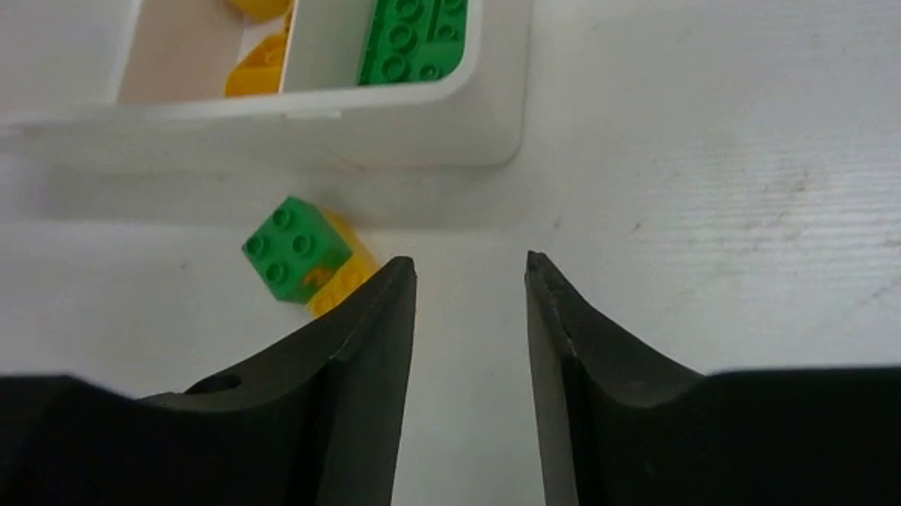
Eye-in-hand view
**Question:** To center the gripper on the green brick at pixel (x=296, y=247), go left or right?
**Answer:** left

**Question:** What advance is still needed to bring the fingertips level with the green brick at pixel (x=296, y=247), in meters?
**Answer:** 0.057m

